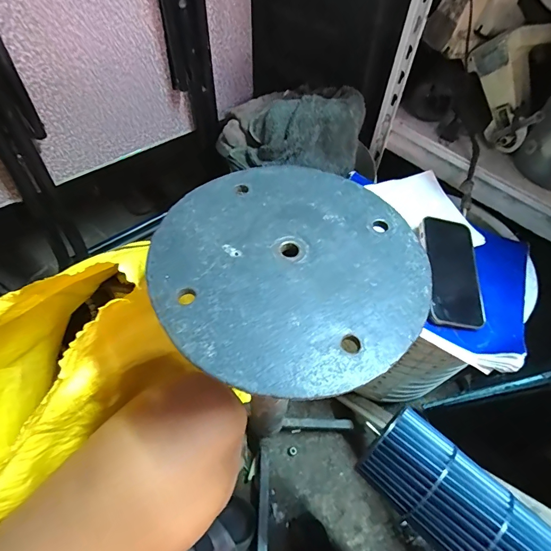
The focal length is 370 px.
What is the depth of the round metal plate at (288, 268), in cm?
28.9
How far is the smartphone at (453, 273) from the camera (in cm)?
52.0
